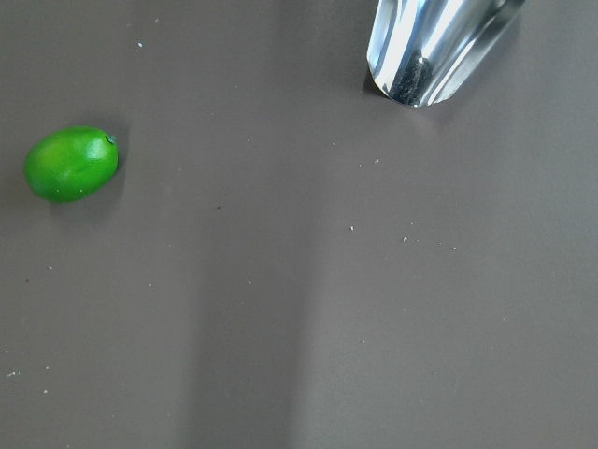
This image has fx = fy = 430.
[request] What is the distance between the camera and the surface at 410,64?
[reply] About 30.9 centimeters.
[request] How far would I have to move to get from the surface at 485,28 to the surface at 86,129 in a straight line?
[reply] About 29.6 centimeters apart.
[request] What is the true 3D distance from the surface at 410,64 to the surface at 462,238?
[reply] Roughly 13.2 centimeters in a straight line.
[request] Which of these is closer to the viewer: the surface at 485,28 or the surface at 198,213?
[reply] Pretty sure it's the surface at 485,28.
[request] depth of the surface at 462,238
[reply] Somewhere near 32.3 centimeters.
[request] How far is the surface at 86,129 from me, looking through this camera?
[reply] The surface at 86,129 sits about 32.7 centimeters away.
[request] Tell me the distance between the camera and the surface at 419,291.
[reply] Around 32.8 centimeters.
